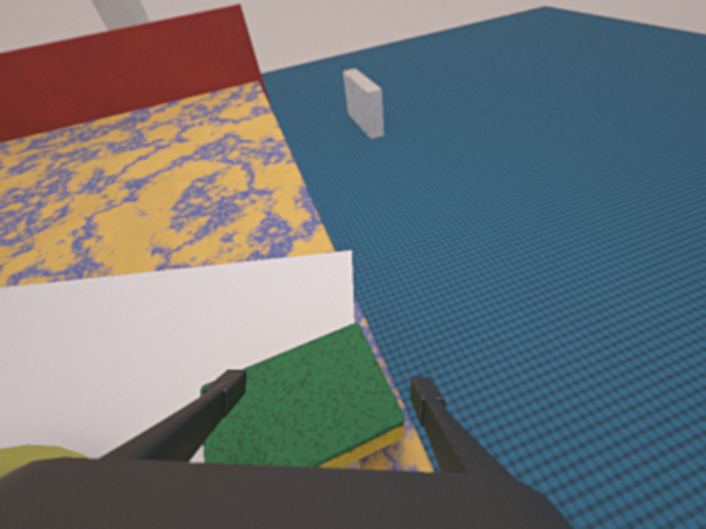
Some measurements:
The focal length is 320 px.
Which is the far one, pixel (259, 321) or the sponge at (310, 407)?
pixel (259, 321)

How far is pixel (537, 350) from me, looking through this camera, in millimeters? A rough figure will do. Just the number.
1169

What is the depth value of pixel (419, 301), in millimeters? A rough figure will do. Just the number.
1376

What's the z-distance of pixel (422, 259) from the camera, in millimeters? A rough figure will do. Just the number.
1534

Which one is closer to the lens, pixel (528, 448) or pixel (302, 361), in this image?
pixel (302, 361)

